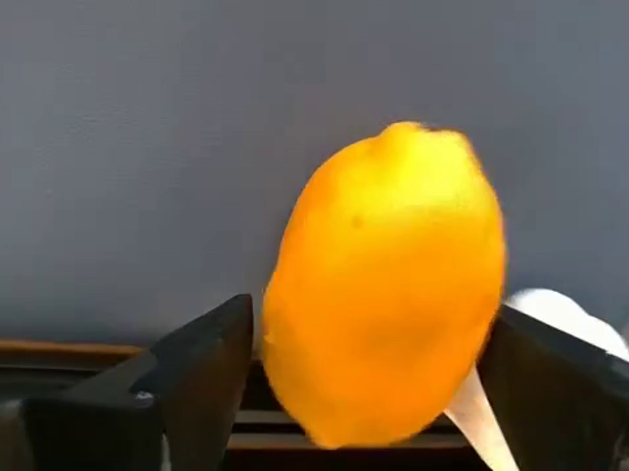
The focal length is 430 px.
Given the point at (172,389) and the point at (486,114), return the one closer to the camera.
The point at (172,389) sits closer.
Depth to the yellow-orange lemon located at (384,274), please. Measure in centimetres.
Roughly 7.8 centimetres.
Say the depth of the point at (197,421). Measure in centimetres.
Close to 8.6 centimetres.
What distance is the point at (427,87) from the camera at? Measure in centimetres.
10.7 centimetres, roughly.
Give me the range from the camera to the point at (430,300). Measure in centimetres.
Maybe 8.0 centimetres.
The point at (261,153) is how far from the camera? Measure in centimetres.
About 11.0 centimetres.
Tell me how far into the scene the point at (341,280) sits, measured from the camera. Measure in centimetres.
The depth is 8.0 centimetres.
